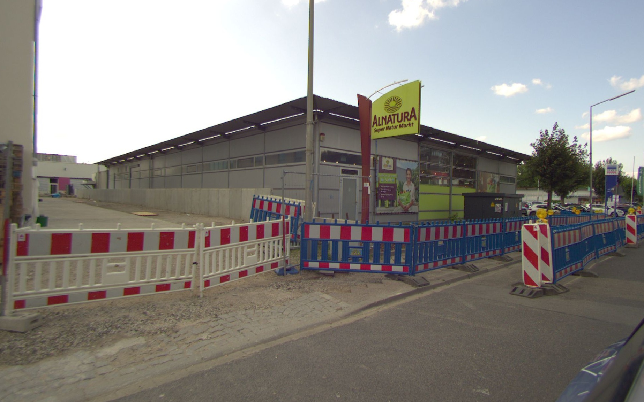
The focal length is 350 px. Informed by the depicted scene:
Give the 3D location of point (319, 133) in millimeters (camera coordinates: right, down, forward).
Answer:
(-126, -2684, 14234)

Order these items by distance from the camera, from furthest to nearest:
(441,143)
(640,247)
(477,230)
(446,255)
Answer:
(441,143) → (640,247) → (446,255) → (477,230)

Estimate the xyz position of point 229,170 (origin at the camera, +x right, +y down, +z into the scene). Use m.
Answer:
(-5.33, -1.66, 19.78)

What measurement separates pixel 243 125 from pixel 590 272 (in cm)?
1496

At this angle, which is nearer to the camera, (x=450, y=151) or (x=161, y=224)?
(x=161, y=224)

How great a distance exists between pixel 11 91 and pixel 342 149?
1094 centimetres

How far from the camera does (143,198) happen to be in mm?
23150

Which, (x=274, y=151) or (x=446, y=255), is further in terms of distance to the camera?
(x=274, y=151)

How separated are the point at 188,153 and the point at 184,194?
25.1 ft

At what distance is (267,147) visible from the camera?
1682cm

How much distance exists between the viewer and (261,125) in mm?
16815

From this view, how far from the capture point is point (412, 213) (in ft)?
62.4

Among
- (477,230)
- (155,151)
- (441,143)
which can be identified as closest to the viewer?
(477,230)

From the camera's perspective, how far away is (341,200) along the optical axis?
1524 cm

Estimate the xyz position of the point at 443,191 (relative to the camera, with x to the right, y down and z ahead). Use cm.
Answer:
(735, -53, 2119)

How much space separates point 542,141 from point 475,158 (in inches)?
202

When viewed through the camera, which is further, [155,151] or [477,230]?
[155,151]

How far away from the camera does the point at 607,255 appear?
1031 cm

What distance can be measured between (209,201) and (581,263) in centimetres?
1328

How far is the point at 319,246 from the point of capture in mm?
9371

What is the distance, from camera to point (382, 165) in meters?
17.0

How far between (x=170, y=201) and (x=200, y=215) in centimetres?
517

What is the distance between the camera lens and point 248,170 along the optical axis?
1823 centimetres
